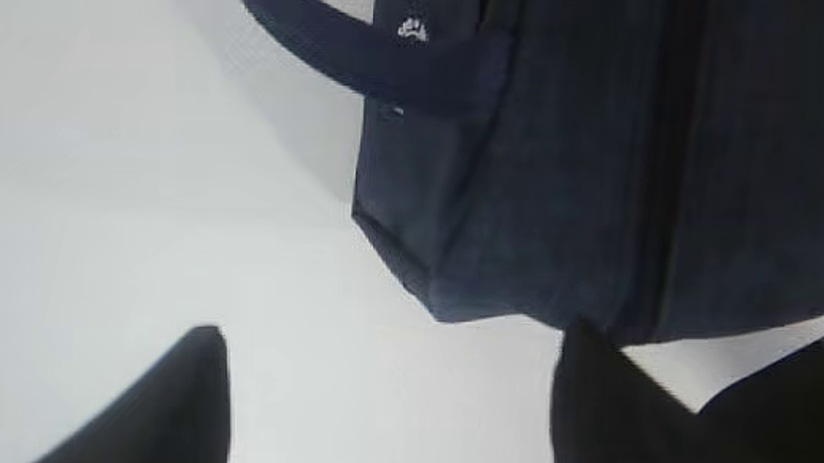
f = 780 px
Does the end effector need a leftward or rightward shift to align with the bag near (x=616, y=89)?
right

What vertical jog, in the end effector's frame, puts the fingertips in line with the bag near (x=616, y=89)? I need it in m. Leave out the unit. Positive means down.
-0.03

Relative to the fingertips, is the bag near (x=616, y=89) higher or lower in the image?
higher

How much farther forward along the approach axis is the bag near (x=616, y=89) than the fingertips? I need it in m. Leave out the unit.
0.07

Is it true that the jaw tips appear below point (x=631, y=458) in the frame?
no

